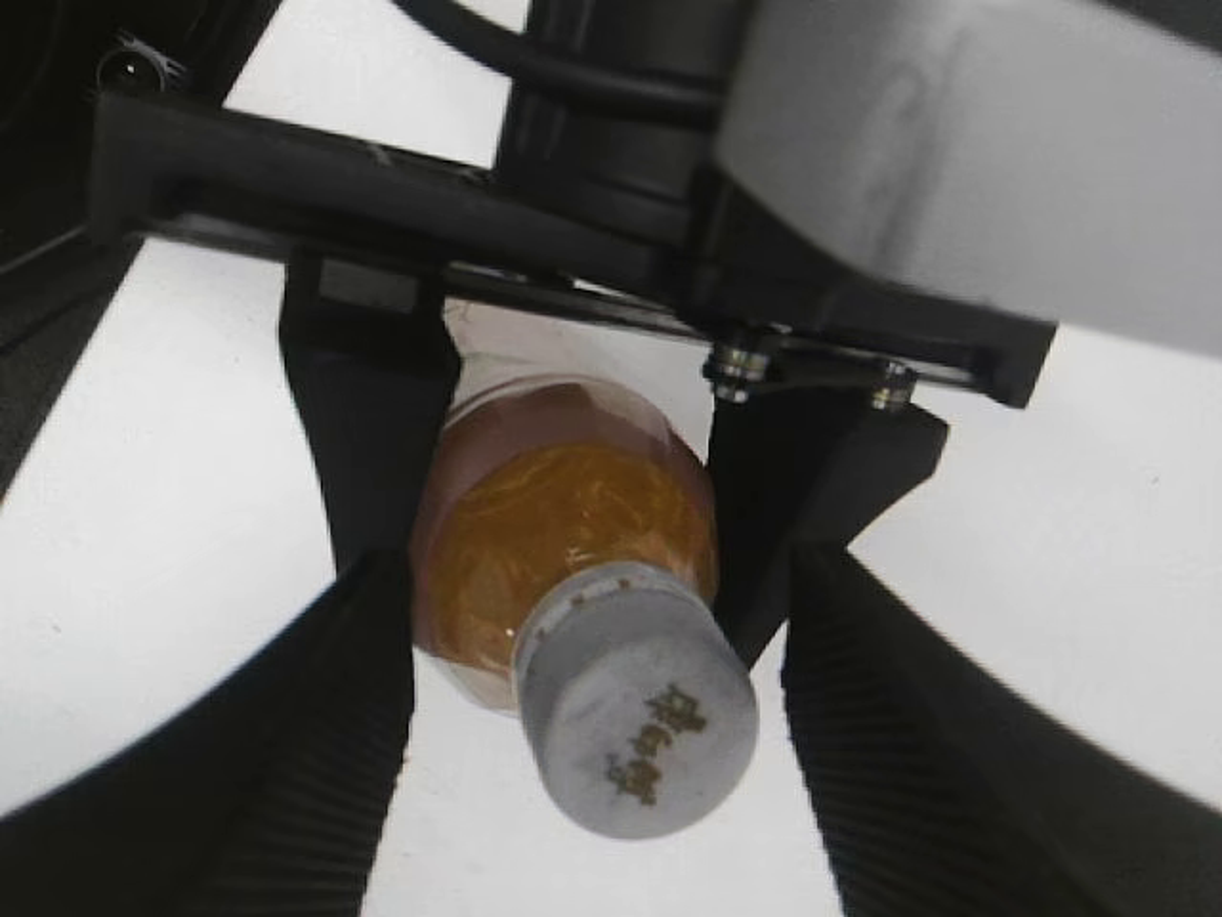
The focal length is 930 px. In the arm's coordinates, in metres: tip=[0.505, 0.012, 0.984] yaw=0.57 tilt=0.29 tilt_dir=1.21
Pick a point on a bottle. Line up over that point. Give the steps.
Bottle: at (566, 533)
Going straight down, the gripper lands at: (606, 619)
Error right in the image: about -0.001 m
Error up in the image: about 0.003 m
Image right, in the arm's axes = (cos(yaw), sin(yaw)) = (cos(0.57), sin(0.57)) = (0.842, 0.540)
Image up, in the arm's axes = (-sin(yaw), cos(yaw)) = (-0.540, 0.842)
Move = error right * image right + error up * image up = -0.001 * (0.842, 0.540) + 0.003 * (-0.540, 0.842) = (-0.002, 0.002) m
Target = tip + move = (0.505, 0.012) + (-0.002, 0.002) = (0.503, 0.014) m
Length of the move = sqrt((-0.002)^2 + 0.002^2) = 0.003 m
Lined up before the move (within 0.02 m)? 0.003 < 0.02, so yes
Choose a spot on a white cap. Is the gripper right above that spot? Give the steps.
White cap: at (634, 688)
Going straight down, the gripper lands at: (606, 619)
Error right in the image: about 0.001 m
Error up in the image: about -0.003 m
Image right, in the arm's axes = (cos(yaw), sin(yaw)) = (cos(0.57), sin(0.57)) = (0.842, 0.540)
Image up, in the arm's axes = (-sin(yaw), cos(yaw)) = (-0.540, 0.842)
Move = error right * image right + error up * image up = 0.001 * (0.842, 0.540) + (-0.003) * (-0.540, 0.842) = (0.002, -0.002) m
Target = tip + move = (0.505, 0.012) + (0.002, -0.002) = (0.507, 0.010) m
Length of the move = sqrt(0.002^2 + (-0.002)^2) = 0.003 m
Lined up (within 0.02 m)? 0.003 < 0.02, so yes
